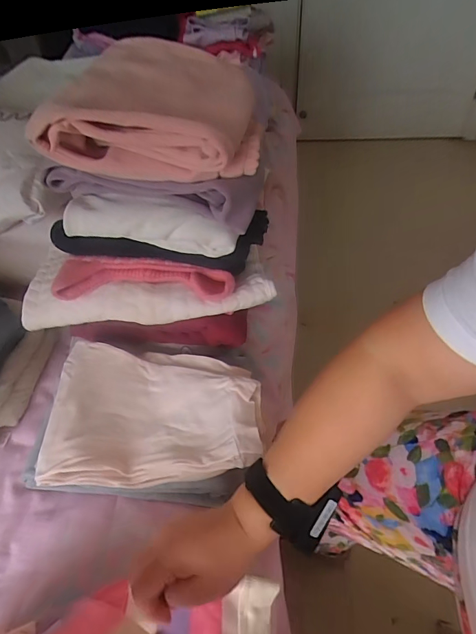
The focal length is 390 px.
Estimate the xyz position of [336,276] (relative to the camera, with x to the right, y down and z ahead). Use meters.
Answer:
(0.458, -0.190, 1.822)

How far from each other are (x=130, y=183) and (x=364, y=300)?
1708 millimetres

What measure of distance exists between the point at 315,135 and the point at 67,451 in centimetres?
220.0

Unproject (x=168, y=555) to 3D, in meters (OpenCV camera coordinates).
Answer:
(-0.058, 0.200, 0.329)

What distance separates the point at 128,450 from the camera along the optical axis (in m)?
0.444

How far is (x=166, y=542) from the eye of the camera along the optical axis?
0.336 m

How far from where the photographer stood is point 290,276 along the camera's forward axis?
0.789m

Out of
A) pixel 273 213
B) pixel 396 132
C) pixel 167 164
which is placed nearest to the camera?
pixel 167 164

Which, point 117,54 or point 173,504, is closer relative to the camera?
point 117,54

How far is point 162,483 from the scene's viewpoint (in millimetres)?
428

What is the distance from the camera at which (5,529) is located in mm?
451

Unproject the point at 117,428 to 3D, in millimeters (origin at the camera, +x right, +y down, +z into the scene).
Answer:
(-140, 130, 456)

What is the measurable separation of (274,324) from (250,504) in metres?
0.372

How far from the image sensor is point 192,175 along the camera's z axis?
38.5cm

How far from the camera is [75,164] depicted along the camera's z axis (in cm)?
37.1

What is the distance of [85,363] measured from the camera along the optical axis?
1.571ft

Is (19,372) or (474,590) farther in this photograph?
(19,372)

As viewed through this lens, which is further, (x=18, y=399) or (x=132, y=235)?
(x=18, y=399)

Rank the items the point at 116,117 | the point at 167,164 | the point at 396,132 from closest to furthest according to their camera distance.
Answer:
the point at 116,117, the point at 167,164, the point at 396,132

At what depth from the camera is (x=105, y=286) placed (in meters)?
0.475

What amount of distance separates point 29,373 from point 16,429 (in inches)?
2.96

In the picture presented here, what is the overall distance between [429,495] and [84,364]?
0.413m

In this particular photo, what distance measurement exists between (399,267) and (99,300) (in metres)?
1.730
